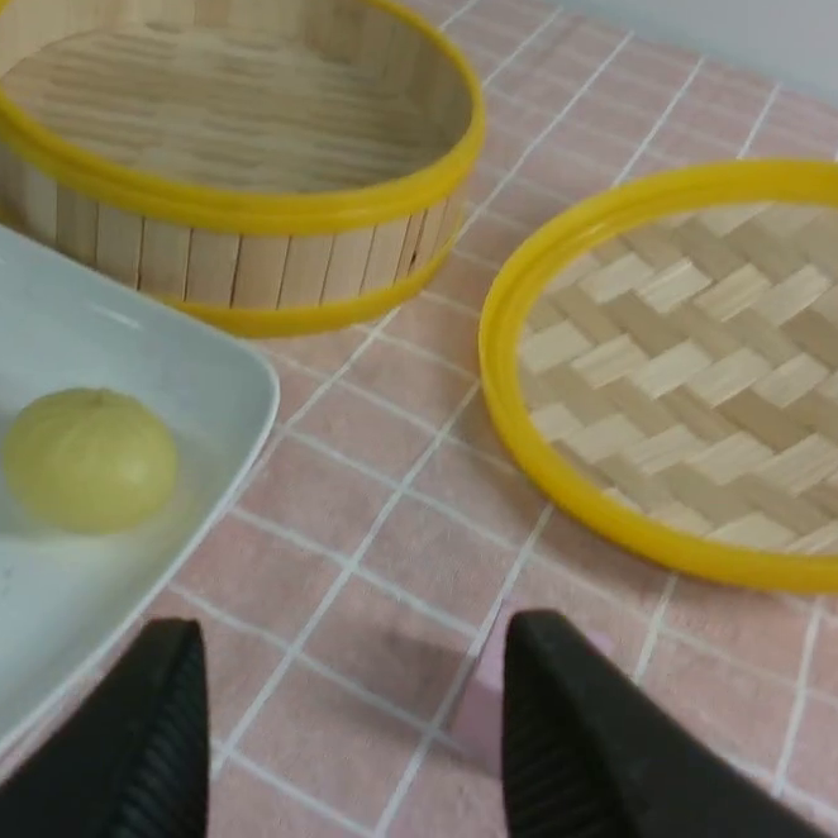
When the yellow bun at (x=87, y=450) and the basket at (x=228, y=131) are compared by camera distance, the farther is the basket.
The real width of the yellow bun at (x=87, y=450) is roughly 53mm.
